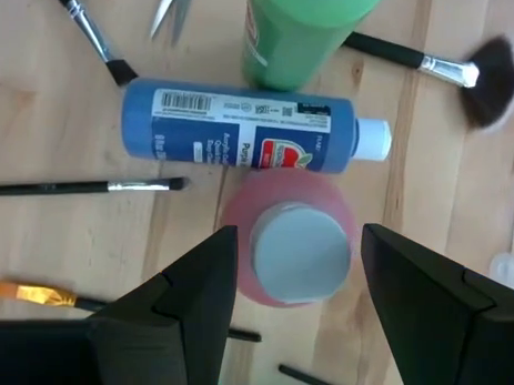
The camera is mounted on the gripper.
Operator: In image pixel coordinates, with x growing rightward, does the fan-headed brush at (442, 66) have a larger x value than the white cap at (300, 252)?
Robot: Yes
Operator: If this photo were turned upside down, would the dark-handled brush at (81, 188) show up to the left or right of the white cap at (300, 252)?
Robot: Right
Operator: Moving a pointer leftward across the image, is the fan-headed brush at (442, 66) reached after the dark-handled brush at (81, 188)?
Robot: No
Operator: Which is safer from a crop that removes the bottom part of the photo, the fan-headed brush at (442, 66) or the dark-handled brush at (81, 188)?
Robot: The fan-headed brush
